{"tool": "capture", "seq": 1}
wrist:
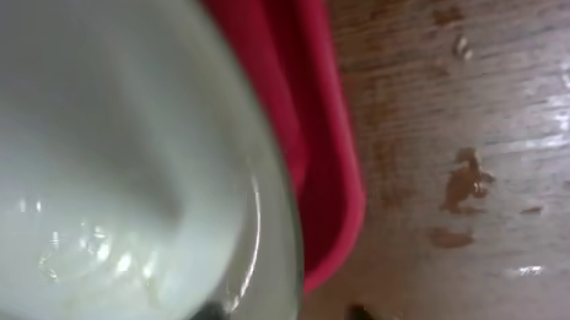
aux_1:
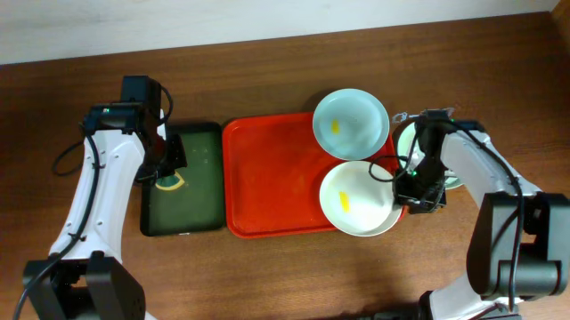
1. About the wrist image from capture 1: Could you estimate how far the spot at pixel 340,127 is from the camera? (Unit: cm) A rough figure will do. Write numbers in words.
ten centimetres
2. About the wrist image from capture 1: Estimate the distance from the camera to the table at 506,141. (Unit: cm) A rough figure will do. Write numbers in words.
ten centimetres
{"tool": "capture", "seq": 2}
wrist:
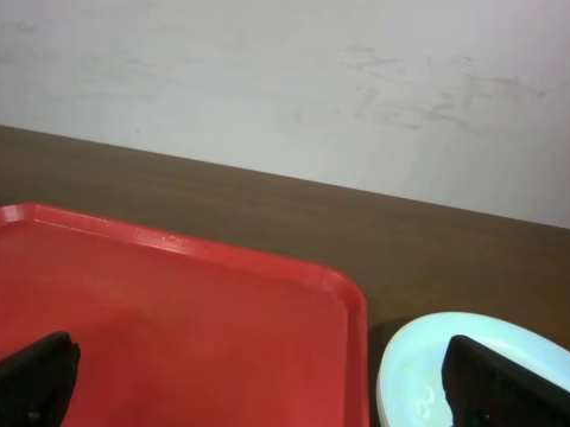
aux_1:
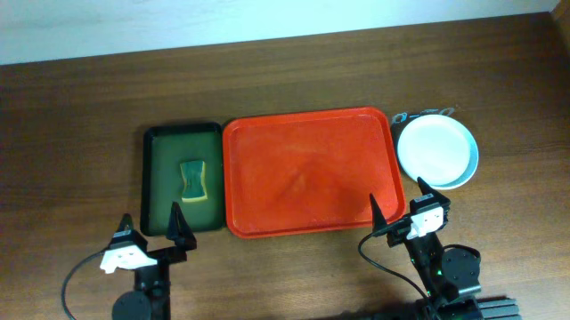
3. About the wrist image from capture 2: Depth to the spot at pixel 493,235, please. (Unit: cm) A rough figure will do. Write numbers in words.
fifty-five centimetres
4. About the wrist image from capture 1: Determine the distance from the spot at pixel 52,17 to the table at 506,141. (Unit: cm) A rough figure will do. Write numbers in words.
twelve centimetres
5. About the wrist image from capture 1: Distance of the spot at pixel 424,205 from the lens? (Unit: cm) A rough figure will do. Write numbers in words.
twelve centimetres
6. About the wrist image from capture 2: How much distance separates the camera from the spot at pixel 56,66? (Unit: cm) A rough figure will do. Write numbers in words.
sixty-one centimetres
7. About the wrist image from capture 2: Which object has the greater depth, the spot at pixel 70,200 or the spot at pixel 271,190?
the spot at pixel 271,190
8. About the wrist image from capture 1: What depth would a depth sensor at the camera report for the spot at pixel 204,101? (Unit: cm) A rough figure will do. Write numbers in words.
ten centimetres
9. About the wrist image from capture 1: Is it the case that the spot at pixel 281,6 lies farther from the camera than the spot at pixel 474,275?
no
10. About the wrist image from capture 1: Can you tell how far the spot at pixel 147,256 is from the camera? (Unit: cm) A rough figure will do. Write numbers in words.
twelve centimetres
